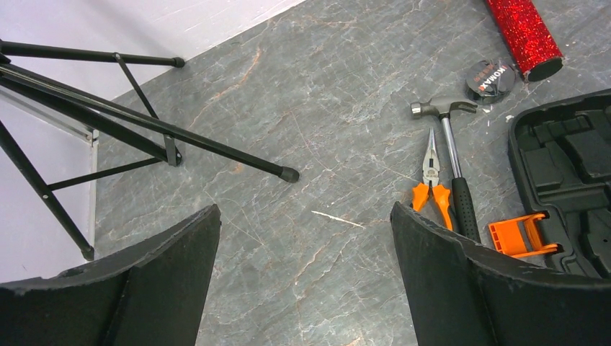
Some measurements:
Q1. If a pointer moved straight across the picture from left to right, would it pass the red tube near (x=524, y=32) before the pliers near (x=431, y=181)?
1: yes 2: no
A1. 2

Q2. If the pliers near (x=431, y=181) were nudged slightly to the right from the camera's view, would the pliers near (x=431, y=181) and the red tube near (x=524, y=32) end up closer together or further apart?
1: closer together 2: further apart
A2. 1

Q3. If objects were handed over in order from the top of the image to the bottom, which of the pliers near (x=431, y=181) or the orange latch near (x=522, y=240) would be handed over first?
1: the orange latch 2: the pliers
A3. 2

Q4. Would a leftward sideways sweep of the gripper, in the camera's view, be the direction that could clip the orange latch near (x=522, y=240)?
1: yes 2: no
A4. 2

